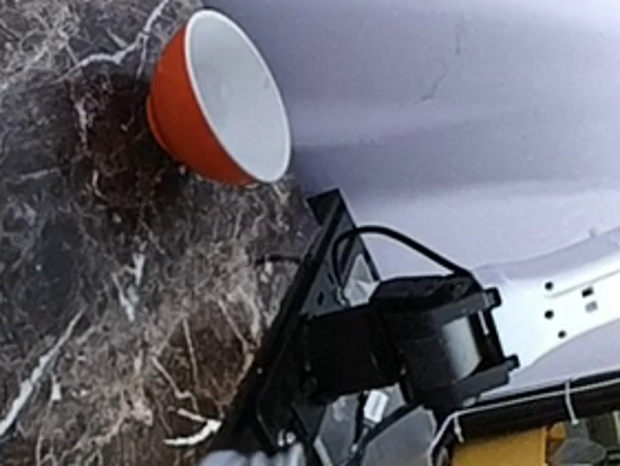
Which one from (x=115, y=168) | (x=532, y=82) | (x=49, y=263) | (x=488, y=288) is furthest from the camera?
(x=532, y=82)

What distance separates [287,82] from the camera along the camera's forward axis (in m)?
0.696

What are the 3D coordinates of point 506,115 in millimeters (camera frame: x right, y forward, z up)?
(179, 671, 107)

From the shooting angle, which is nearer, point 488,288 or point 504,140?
point 488,288

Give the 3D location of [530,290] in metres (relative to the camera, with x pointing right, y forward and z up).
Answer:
(0.143, 0.475, -0.034)

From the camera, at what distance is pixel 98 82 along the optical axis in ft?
1.427

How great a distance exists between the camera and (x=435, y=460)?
2.563 ft

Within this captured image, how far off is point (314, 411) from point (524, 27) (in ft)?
1.211

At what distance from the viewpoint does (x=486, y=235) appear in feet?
2.408

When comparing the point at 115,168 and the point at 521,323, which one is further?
the point at 521,323

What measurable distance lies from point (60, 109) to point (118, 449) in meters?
0.185

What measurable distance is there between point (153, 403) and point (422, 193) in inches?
15.81

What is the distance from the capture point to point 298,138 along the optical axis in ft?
2.366

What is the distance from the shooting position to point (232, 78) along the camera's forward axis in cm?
50.2

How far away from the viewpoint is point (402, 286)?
1.666 feet

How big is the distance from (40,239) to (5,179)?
0.112ft

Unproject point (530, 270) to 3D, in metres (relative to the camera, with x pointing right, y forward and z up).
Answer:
(0.145, 0.485, -0.022)

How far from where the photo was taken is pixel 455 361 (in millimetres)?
476

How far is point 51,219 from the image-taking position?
14.33 inches

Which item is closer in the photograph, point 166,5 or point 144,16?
point 144,16

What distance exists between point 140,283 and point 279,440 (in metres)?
0.150

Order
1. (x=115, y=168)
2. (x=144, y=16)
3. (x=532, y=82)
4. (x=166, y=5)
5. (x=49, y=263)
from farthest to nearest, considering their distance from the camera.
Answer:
1. (x=532, y=82)
2. (x=166, y=5)
3. (x=144, y=16)
4. (x=115, y=168)
5. (x=49, y=263)

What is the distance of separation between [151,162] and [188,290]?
0.083 meters
